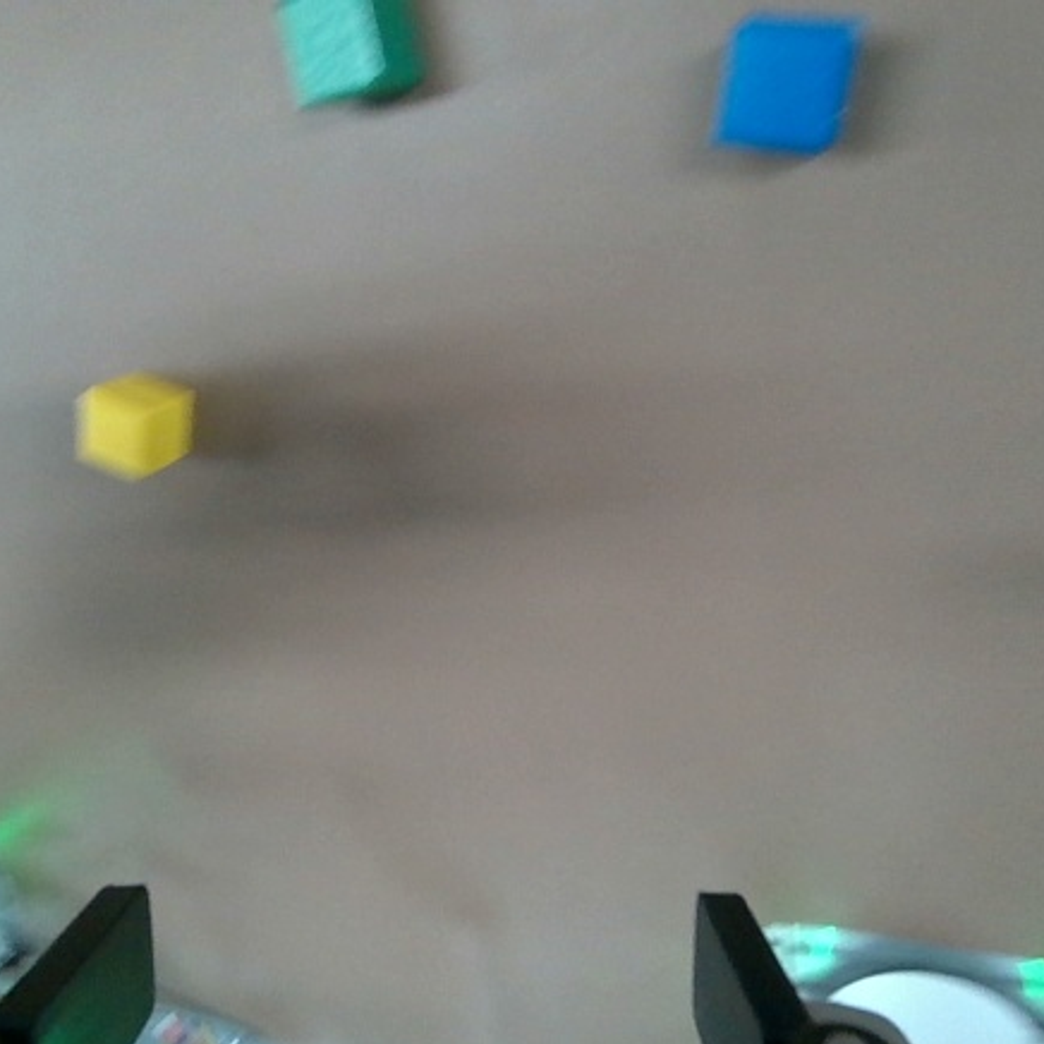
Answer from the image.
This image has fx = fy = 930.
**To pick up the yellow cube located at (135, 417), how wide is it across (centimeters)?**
7.4 cm

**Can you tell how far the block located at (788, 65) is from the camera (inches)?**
15.6 in

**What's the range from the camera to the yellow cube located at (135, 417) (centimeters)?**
61.0 cm

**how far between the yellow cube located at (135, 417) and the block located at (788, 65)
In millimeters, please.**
437 mm

